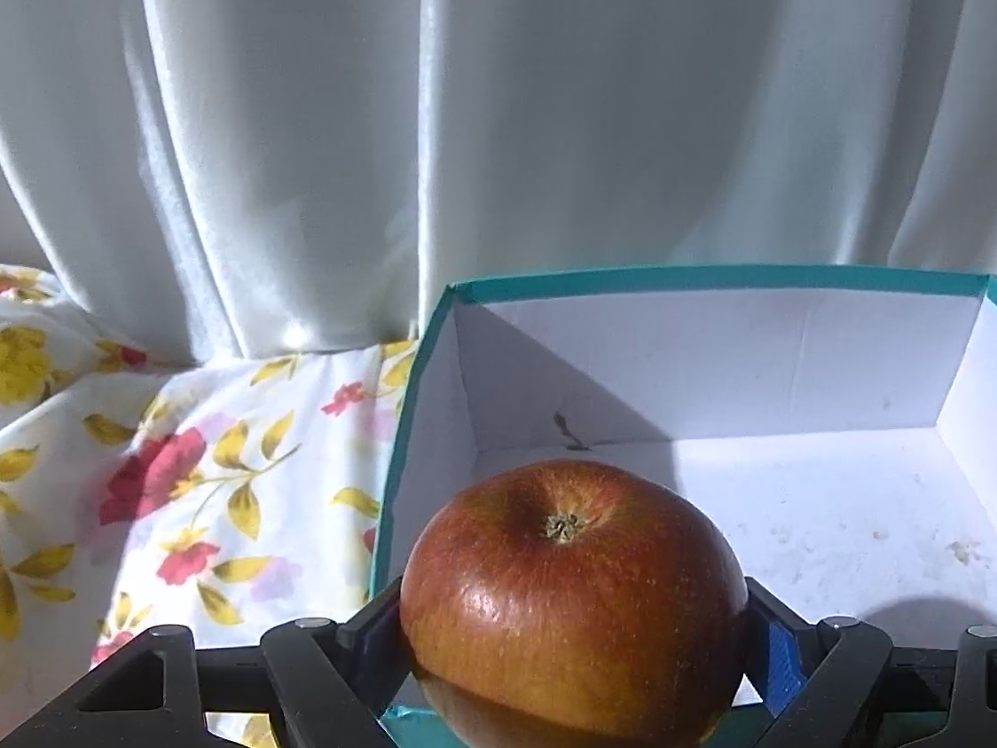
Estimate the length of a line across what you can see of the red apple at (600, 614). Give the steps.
Physical size ≈ 6.0 cm
Edges: (400, 614), (742, 614)
Size in the image = 742 - 400 = 342 px
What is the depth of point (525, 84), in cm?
33.9
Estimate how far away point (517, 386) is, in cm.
33.7
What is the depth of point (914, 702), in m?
0.083
